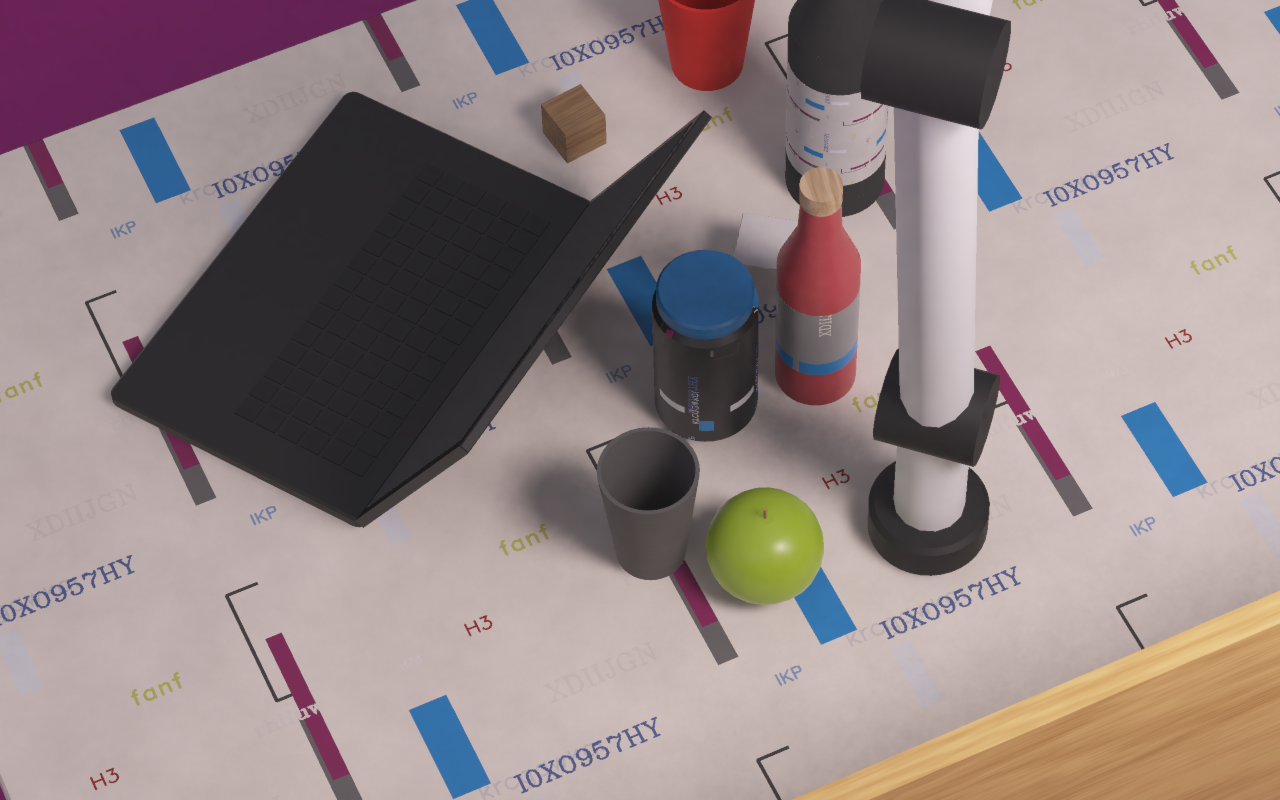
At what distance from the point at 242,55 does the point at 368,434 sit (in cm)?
125.8

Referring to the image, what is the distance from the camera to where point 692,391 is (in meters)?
2.856

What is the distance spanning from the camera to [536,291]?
291.5 centimetres

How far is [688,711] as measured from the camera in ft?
9.159

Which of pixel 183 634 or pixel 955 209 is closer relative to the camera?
pixel 955 209

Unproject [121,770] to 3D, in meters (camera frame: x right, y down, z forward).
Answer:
(-0.360, 0.257, 2.774)

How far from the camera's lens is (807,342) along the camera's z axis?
112.78 inches

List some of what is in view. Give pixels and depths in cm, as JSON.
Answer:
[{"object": "cup", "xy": [649, 499], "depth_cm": 285.5}, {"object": "cube", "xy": [574, 123], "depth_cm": 303.4}]

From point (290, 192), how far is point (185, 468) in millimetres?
250

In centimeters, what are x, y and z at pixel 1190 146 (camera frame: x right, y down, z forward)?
(42.1, -19.4, 305.6)

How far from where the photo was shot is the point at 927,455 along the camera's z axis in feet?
9.013

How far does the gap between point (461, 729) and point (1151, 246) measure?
65.3 cm

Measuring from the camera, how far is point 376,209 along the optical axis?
9.917 feet

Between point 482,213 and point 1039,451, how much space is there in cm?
46.1

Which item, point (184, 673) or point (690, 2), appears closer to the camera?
point (184, 673)

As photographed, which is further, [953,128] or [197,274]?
[197,274]

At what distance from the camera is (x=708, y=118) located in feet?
9.342

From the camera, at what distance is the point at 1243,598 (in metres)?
2.834
